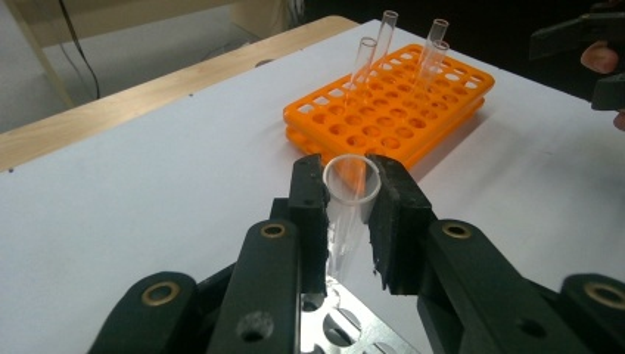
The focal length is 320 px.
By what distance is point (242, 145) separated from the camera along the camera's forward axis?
354mm

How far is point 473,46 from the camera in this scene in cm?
106.3

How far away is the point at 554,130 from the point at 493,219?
0.19m

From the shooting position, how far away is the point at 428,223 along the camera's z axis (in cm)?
7.9

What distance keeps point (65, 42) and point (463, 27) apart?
147.4 cm

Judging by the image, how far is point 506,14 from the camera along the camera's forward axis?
952 millimetres

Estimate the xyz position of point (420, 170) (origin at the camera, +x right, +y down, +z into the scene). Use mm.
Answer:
(115, -7, 338)

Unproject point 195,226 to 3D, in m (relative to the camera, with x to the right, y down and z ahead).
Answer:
(-0.102, 0.043, 0.280)

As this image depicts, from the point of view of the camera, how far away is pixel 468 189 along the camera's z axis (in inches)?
12.69

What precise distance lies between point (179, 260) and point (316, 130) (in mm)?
162

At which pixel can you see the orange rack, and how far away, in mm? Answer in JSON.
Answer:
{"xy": [382, 117], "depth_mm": 319}

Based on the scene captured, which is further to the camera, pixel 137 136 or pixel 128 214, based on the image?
pixel 137 136

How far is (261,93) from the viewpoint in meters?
0.42

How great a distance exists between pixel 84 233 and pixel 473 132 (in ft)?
1.38

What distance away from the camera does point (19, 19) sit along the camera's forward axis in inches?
44.22

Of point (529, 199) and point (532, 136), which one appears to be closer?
point (529, 199)

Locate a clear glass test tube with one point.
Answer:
(351, 193)

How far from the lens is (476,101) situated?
0.36 meters

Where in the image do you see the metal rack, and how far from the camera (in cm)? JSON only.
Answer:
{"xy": [347, 332], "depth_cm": 15.5}

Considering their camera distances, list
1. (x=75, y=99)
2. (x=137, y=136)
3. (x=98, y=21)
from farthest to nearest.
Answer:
(x=75, y=99), (x=98, y=21), (x=137, y=136)
